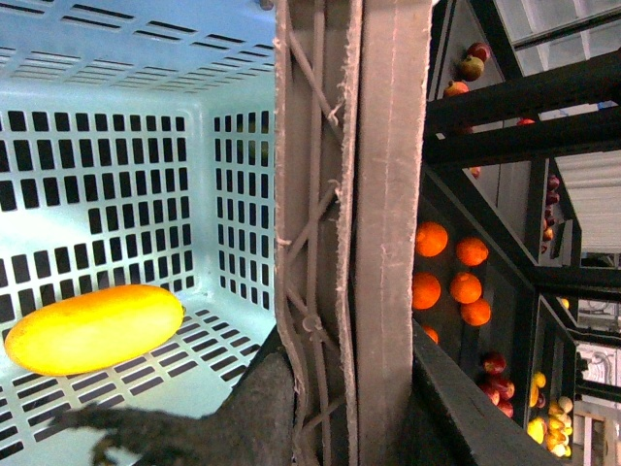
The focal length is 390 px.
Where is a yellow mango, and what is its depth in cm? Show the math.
Pixel: (89, 332)
Edge pixels: (84, 294), (105, 367)
Size in pixels = √((105 - 84)² + (367 - 294)²) = 76 px
Real size ≈ 5.7 cm
Depth = focal length · real size / size in pixels = 390 · 5.7 / 76 = 29.2 cm
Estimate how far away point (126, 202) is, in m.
0.34
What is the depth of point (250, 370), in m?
0.08
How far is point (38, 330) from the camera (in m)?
0.27
